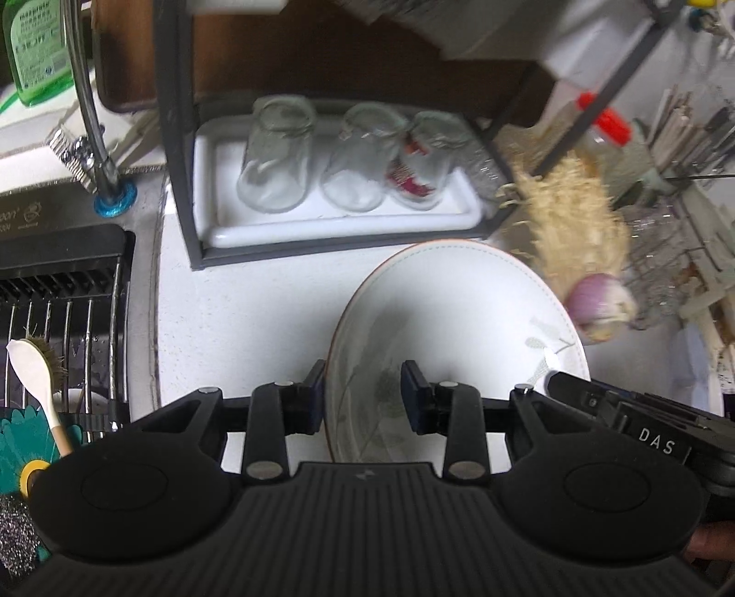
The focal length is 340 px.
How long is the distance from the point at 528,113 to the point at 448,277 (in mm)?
239

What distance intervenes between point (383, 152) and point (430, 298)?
155 mm

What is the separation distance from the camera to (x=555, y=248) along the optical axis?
0.246 meters

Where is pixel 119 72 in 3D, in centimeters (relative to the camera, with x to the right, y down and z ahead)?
(-18.1, -15.8, 16.4)

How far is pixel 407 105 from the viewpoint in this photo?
26.5cm

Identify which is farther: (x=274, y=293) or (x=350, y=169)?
(x=350, y=169)

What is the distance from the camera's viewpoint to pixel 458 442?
7.1 cm

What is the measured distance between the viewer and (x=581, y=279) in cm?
25.2

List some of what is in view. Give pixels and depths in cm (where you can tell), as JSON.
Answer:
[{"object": "faucet", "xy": [92, 115]}, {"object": "wire drainer", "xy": [65, 312]}, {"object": "white plate", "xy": [460, 312], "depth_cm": 20.0}, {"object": "dark rack", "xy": [184, 184], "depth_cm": 16.4}]

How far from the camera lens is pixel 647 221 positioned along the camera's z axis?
347mm

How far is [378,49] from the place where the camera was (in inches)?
8.28

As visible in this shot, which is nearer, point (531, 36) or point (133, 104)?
point (531, 36)

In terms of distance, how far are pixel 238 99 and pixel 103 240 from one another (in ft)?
0.529

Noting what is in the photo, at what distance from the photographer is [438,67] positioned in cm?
23.3

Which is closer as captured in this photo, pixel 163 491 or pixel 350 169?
pixel 163 491

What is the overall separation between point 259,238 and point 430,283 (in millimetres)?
135

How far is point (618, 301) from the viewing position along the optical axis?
238 millimetres

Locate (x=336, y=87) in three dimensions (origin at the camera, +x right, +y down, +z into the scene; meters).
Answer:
(-0.024, -0.157, 0.236)
